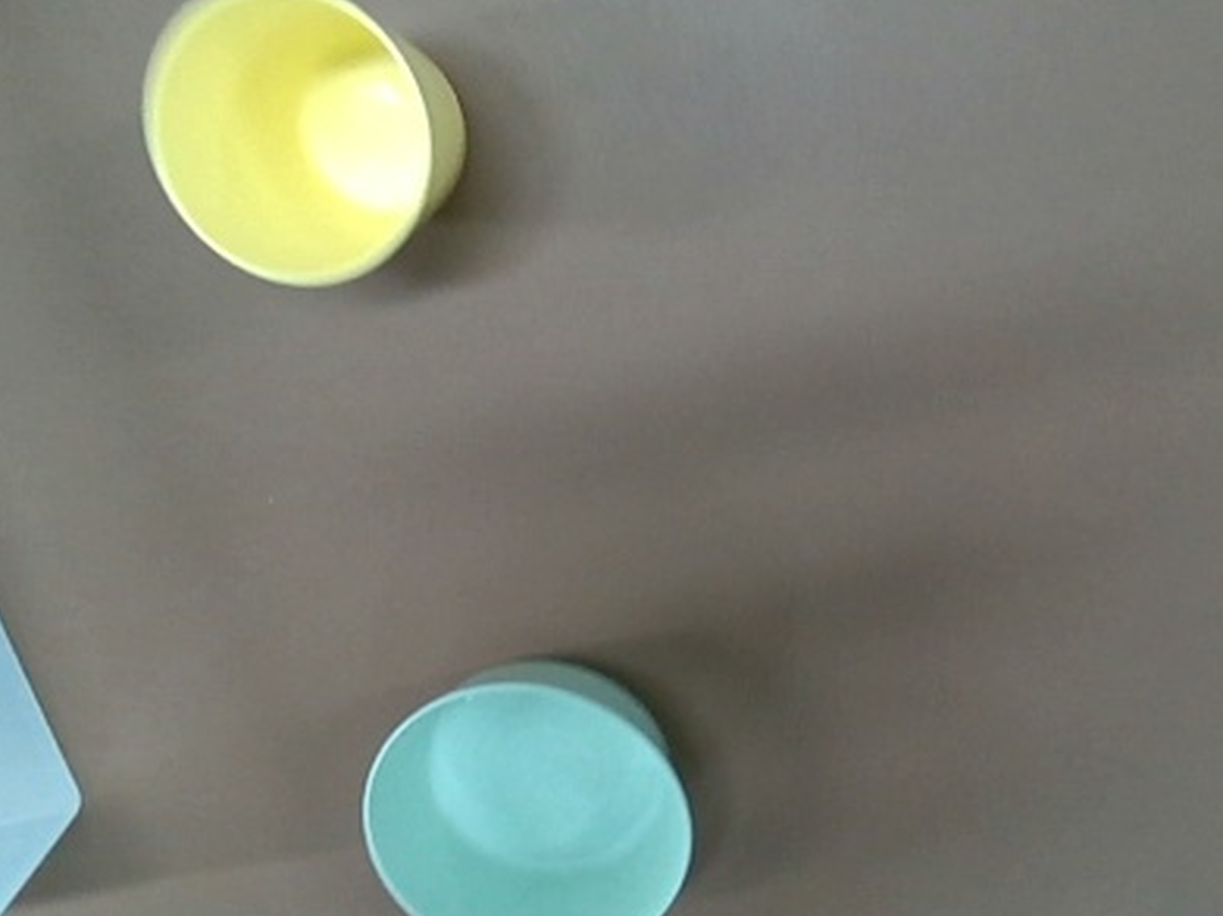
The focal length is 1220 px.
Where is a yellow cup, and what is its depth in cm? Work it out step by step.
Location: (298, 126)
Endpoints: (207, 246), (374, 20)
Size in the image = √((374 − 207)² + (246 − 20)²) = 281 px
Real size ≈ 8.2 cm
Depth = focal length × real size ÷ size in the image = 1220 × 8.2 ÷ 281 = 35.6 cm
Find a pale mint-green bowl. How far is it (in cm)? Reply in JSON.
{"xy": [523, 823], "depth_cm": 48.7}
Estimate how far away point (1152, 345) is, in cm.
39.9
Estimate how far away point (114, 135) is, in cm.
39.7
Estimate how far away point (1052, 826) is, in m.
0.48
